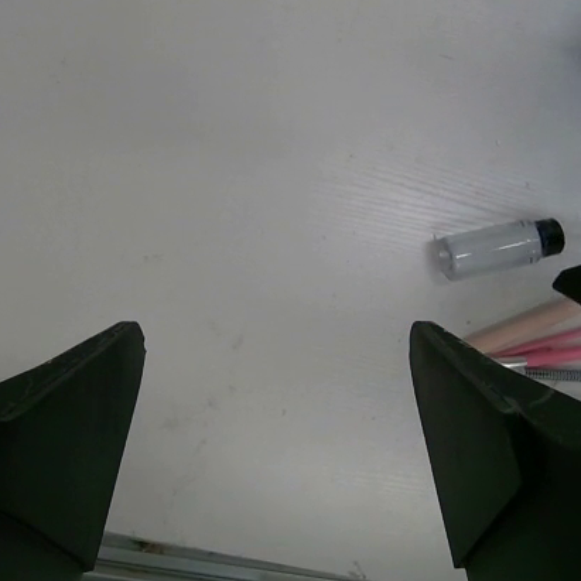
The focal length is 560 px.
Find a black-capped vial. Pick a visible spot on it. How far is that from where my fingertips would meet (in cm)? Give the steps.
Where the fingertips would meet: at (272, 332), depth ≈ 14.9 cm
Black-capped vial: at (518, 243), depth ≈ 41.5 cm
Ahead = object depth − fingertip depth = 41.5 − 14.9 = 26.6 cm
Right of the fingertips ≈ 17.5 cm
Down from the fingertips ≈ -3.8 cm
Total distance = √(ahead² + right² + down²) = √(26.6² + 17.5² + (-3.8)²) = 32.1 cm
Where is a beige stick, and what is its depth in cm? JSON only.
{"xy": [495, 338], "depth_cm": 43.9}
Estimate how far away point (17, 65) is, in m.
0.424
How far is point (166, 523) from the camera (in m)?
0.422
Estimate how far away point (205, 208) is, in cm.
43.1
